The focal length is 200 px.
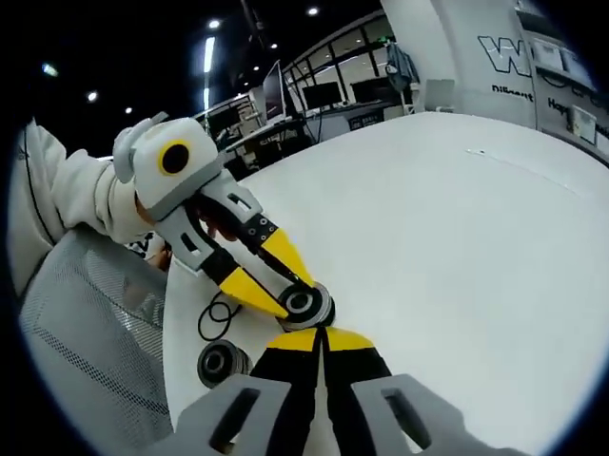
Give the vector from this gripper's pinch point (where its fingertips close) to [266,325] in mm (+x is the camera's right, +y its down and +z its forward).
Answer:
(-42, 12, 22)

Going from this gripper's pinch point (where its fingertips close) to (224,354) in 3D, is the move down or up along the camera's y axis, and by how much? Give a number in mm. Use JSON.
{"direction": "down", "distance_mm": 22}

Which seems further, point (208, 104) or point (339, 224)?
point (208, 104)

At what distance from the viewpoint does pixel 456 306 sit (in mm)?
107

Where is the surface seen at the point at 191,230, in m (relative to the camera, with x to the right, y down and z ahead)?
(-0.096, -0.003, 0.139)

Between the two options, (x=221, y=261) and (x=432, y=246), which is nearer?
(x=221, y=261)

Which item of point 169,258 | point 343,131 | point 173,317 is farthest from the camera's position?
point 343,131

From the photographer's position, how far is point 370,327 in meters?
0.121

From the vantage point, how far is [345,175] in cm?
33.9

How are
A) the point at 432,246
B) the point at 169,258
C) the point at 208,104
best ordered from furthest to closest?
the point at 208,104 → the point at 169,258 → the point at 432,246

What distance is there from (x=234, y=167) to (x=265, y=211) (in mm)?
3763

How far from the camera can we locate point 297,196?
1.077 ft

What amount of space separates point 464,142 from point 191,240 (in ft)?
1.759

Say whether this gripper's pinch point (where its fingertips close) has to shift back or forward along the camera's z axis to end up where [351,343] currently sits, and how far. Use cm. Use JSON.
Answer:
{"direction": "back", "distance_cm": 4.0}

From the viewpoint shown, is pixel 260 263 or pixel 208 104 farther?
pixel 208 104

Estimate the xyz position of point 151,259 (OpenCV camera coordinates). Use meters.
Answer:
(-0.643, 0.103, 0.606)

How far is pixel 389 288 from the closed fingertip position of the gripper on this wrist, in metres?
0.059

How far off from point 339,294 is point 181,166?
0.159 m

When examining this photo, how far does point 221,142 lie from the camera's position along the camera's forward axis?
3.320 meters

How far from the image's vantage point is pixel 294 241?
227mm

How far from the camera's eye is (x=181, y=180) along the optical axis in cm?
12.9

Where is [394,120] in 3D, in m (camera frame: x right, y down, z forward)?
(0.332, -0.469, 0.689)

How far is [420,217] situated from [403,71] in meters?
2.362

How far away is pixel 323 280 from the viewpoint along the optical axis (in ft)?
0.554

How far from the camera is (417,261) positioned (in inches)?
5.92

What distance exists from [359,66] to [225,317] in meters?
4.266

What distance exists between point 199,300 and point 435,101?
8.212 ft
